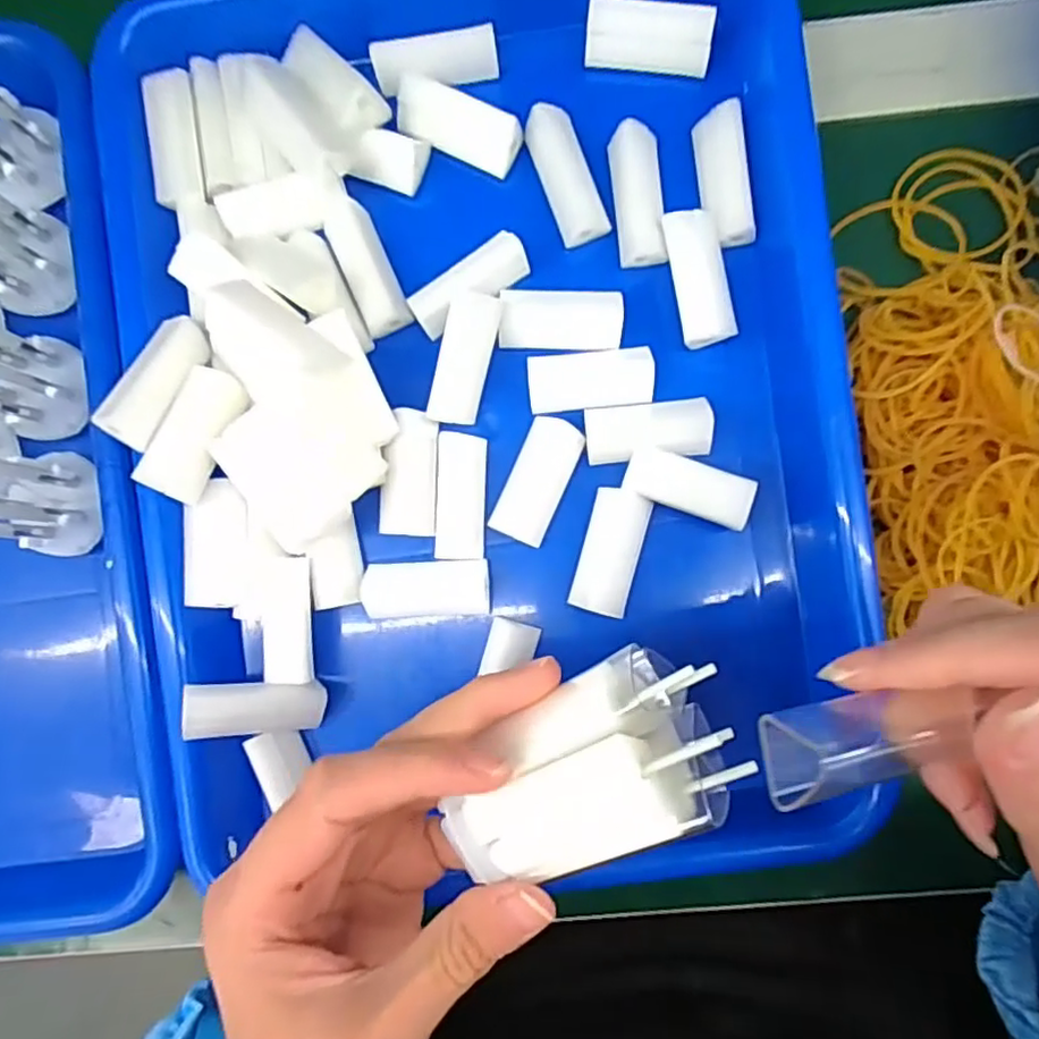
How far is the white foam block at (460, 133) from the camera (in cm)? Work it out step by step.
Edge pixels: (396, 98), (518, 152)
Physical size ≈ 4.9 cm
Size in the image = √((518 - 396)² + (152 - 98)²) = 133 px
Focal length ≈ 690 px
Depth = focal length · physical size / size in the image = 690 · 4.9 / 133 = 25.4 cm
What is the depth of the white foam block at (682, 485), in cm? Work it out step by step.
Edge pixels: (627, 466), (752, 509)
Physical size ≈ 4.8 cm
Size in the image = √((752 - 627)² + (509 - 466)²) = 132 px
Depth = focal length · physical size / size in the image = 690 · 4.8 / 132 = 25.1 cm
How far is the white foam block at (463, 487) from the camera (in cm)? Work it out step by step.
Edge pixels: (463, 432), (459, 560)
Physical size ≈ 4.7 cm
Size in the image = √((463 - 459)² + (560 - 432)²) = 128 px
Depth = focal length · physical size / size in the image = 690 · 4.7 / 128 = 25.3 cm
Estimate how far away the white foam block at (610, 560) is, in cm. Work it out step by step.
Edge pixels: (629, 488), (593, 613)
Physical size ≈ 4.8 cm
Size in the image = √((629 - 593)² + (613 - 488)²) = 130 px
Depth = focal length · physical size / size in the image = 690 · 4.8 / 130 = 25.5 cm
